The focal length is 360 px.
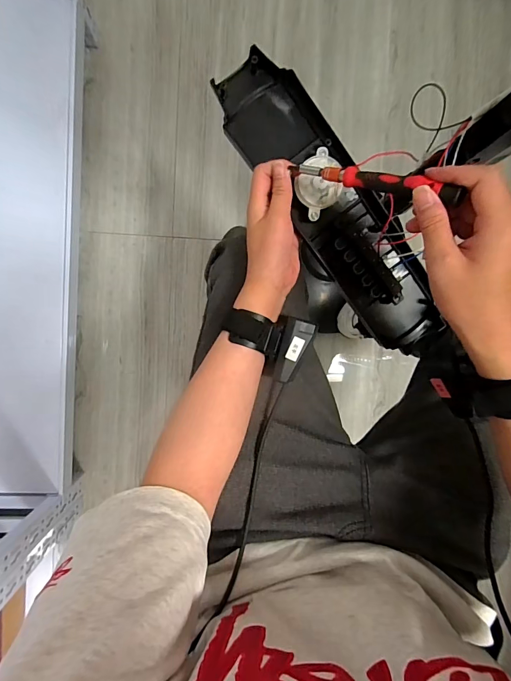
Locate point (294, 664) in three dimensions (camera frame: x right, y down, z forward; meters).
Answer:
(0.026, 0.217, 0.242)

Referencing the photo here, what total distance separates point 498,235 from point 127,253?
0.87m

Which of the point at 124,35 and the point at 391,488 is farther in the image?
the point at 124,35

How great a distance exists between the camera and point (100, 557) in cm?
26.3

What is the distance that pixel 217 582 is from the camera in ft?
1.22

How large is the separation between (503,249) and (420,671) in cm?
28.7

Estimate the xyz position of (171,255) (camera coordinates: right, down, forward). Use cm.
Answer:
(-22.3, -22.6, 95.5)

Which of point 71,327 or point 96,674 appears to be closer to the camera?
point 96,674

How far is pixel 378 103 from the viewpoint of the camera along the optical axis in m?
0.97

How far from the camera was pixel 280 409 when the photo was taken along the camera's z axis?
1.363ft

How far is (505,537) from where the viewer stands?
0.42 meters

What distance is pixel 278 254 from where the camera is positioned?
35.6cm

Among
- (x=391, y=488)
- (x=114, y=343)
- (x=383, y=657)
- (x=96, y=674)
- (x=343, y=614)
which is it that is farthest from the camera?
(x=114, y=343)

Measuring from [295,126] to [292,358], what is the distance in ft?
0.84

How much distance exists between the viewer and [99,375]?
0.94 m

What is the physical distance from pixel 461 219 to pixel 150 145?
0.89 m

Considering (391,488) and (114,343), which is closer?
(391,488)

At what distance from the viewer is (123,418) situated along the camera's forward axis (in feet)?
3.07

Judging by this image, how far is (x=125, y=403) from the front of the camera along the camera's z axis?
3.074ft

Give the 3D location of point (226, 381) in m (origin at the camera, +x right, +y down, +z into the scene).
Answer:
(-0.029, 0.041, 0.358)

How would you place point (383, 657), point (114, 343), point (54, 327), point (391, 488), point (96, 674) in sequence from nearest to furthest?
point (96, 674)
point (383, 657)
point (391, 488)
point (54, 327)
point (114, 343)

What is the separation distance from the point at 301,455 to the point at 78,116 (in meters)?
0.89

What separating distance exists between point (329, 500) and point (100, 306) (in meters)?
0.76
